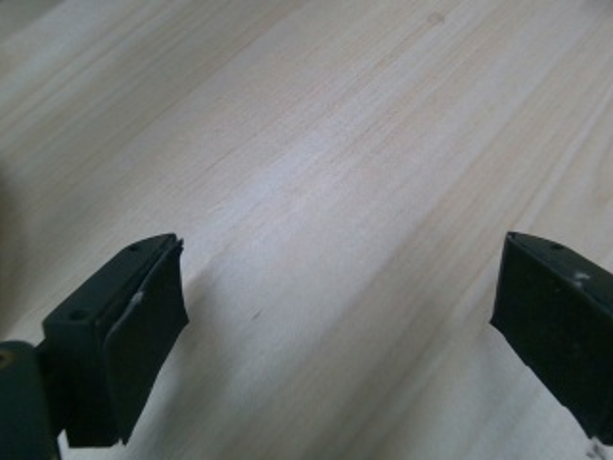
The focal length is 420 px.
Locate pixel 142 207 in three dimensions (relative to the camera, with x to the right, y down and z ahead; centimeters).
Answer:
(-4.8, -0.6, 12.1)

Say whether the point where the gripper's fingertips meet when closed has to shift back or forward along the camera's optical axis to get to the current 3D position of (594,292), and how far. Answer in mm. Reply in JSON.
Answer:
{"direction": "back", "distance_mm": 49}

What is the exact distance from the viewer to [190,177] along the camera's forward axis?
12.5cm

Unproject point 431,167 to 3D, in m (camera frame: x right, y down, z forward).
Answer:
(0.039, -0.019, 0.130)

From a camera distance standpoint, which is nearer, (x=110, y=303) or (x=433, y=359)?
(x=110, y=303)

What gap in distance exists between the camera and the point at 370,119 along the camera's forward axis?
0.441 feet

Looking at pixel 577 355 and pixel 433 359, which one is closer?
pixel 577 355

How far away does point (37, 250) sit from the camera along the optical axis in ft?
0.376

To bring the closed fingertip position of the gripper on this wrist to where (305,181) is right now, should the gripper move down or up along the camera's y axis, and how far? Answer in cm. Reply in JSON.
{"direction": "up", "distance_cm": 2.2}

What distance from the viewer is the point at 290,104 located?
0.135 meters

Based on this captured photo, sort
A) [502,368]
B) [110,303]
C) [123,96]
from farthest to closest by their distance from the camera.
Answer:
1. [123,96]
2. [502,368]
3. [110,303]

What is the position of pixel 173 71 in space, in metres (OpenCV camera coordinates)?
(-0.044, -0.052, 0.136)

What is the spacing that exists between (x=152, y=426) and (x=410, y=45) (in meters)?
0.143

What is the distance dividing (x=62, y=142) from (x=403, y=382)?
122 mm

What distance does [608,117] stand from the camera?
0.140 metres

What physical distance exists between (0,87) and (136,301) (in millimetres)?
109

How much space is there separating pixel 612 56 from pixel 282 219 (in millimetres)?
133

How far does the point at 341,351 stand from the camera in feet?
0.363

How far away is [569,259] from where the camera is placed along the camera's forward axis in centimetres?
7.6

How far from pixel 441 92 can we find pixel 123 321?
121 millimetres

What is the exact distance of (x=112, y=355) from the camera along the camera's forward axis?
6.1cm

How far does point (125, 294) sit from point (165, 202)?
58 millimetres

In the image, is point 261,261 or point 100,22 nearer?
point 261,261

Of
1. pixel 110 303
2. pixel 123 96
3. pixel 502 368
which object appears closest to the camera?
pixel 110 303

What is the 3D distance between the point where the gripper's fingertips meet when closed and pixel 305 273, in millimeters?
10

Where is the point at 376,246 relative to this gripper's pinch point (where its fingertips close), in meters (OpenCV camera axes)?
(0.012, -0.003, 0.007)

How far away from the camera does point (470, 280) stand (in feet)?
0.390
